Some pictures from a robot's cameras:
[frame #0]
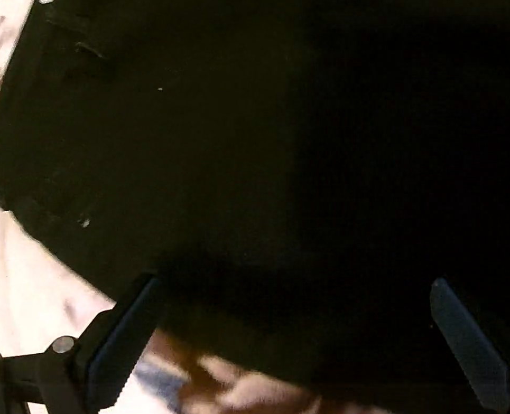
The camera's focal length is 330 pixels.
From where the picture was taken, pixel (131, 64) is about 0.178 m away.
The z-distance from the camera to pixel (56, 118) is 0.202 m.
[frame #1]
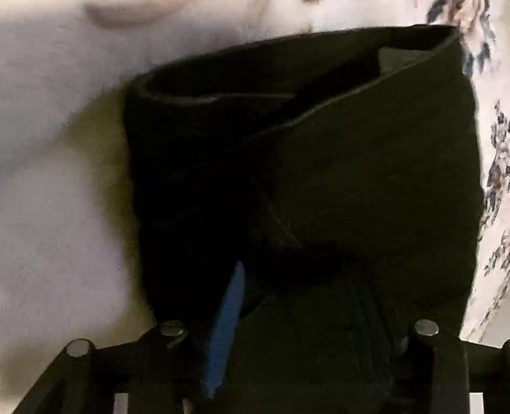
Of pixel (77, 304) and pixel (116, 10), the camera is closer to pixel (116, 10).
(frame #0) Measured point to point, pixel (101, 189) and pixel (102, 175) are 0.009 m apart.
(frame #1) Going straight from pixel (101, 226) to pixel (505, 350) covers 0.121 m.
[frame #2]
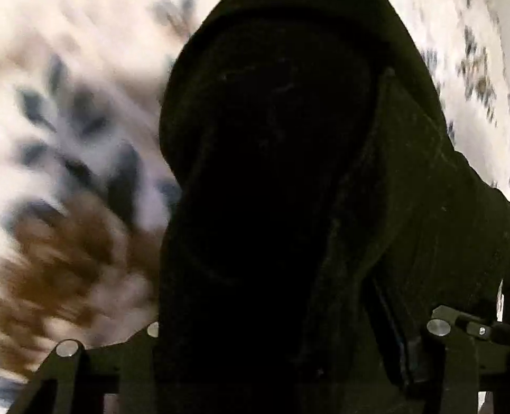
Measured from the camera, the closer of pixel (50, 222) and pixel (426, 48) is pixel (50, 222).
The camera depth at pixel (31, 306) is 0.145 m.
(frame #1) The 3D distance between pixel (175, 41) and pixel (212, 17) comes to 0.014 m.
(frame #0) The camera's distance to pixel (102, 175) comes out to 0.186 m.
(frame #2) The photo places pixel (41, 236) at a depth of 0.151 m.
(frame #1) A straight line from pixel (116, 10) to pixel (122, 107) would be 0.027 m long.
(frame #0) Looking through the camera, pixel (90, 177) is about 0.189 m away.
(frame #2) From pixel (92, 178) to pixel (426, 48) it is 0.426 m.
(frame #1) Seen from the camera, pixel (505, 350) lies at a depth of 0.063 m.
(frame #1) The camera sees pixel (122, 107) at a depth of 0.082 m.
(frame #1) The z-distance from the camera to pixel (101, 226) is 0.090 m.
